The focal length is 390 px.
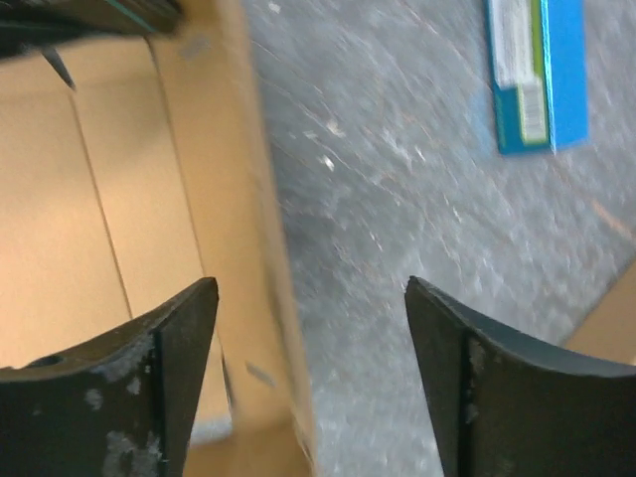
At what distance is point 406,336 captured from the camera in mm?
317

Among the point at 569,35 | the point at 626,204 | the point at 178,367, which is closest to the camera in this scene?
the point at 178,367

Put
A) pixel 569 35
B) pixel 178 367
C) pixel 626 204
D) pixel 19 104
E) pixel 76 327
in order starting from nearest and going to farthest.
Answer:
pixel 178 367, pixel 19 104, pixel 76 327, pixel 569 35, pixel 626 204

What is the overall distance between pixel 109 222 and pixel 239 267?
84 mm

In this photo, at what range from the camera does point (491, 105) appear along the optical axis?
0.316 metres

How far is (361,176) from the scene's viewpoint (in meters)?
0.285

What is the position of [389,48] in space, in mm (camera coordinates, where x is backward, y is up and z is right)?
(-280, 138, 53)

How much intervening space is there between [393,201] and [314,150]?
73 mm

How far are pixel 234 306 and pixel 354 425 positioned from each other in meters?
0.143

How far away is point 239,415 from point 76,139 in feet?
0.688

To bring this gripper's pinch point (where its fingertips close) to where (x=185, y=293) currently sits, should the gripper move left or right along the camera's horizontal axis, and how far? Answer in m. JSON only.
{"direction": "left", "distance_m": 0.041}

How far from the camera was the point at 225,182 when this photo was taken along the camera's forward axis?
25.1 cm

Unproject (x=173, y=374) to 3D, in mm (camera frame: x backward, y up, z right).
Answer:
(-103, -36, -38)

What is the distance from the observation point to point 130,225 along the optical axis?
0.238 metres

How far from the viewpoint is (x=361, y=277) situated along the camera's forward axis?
0.296 metres

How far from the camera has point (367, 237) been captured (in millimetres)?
293

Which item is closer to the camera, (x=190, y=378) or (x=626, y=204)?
(x=190, y=378)

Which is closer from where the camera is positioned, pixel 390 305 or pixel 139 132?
pixel 139 132

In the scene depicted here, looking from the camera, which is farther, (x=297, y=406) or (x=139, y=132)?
(x=297, y=406)

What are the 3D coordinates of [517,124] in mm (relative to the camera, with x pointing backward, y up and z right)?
(-299, 89, 156)

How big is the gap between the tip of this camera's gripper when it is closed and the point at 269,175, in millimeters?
131

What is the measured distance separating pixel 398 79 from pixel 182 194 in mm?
175

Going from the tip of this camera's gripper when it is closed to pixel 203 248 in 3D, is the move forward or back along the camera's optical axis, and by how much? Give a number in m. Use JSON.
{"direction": "forward", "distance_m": 0.104}

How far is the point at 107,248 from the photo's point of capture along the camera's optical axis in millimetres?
235

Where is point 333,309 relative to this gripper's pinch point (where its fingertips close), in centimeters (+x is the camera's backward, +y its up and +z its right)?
(-14.2, -3.5, 1.5)

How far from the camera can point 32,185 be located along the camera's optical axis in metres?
0.218

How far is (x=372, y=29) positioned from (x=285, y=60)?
69 millimetres
